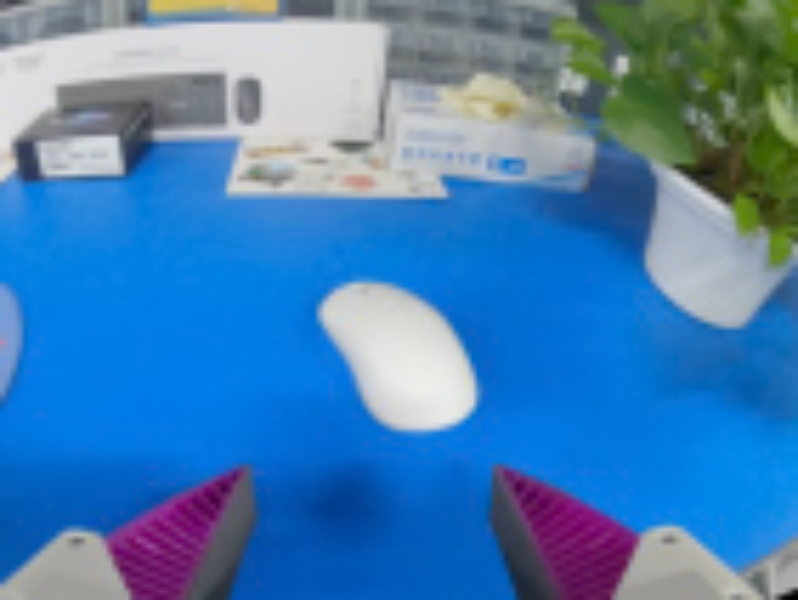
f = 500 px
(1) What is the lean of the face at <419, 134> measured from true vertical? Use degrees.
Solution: 0°
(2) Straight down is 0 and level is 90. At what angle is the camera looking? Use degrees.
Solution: 50°
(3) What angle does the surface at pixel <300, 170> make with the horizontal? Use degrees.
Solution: 2°
